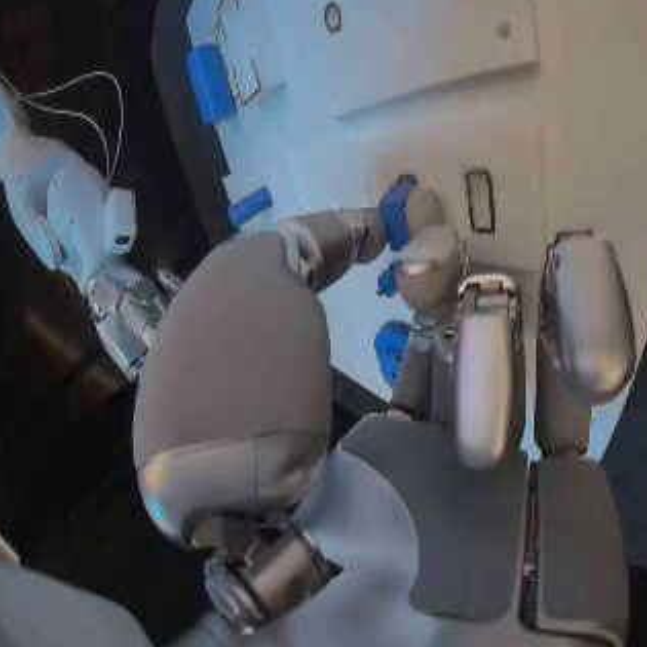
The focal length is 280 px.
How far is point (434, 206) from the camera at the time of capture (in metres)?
0.111

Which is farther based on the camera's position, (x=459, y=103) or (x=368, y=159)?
(x=368, y=159)

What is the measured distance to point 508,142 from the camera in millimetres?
77

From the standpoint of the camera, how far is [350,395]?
1.380 feet

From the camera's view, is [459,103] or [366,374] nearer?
[459,103]

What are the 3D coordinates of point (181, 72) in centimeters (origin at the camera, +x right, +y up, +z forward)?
(-23.1, 28.1, 32.4)

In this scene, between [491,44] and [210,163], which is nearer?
[491,44]

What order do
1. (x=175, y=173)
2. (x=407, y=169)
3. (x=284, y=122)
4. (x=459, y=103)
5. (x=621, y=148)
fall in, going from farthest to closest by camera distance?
1. (x=175, y=173)
2. (x=284, y=122)
3. (x=407, y=169)
4. (x=459, y=103)
5. (x=621, y=148)

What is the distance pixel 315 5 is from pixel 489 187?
116 mm

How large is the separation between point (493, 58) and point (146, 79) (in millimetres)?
681

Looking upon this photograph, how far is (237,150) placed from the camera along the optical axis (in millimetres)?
273

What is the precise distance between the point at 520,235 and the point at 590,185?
33 mm

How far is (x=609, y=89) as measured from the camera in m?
0.042

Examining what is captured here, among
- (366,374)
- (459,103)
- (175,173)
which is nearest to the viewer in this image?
(459,103)

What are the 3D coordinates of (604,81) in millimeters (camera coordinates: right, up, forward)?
(87, 58, 42)

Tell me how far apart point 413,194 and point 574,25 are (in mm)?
84

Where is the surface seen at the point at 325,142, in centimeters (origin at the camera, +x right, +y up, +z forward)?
(-0.1, 8.9, 15.9)

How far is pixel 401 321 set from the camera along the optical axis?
20.3 centimetres

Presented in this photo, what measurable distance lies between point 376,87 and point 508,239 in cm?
8.1

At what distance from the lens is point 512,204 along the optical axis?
3.45 inches

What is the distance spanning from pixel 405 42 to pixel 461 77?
2.7cm

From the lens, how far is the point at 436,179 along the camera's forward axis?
0.359 ft

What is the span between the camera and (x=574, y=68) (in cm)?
4.8
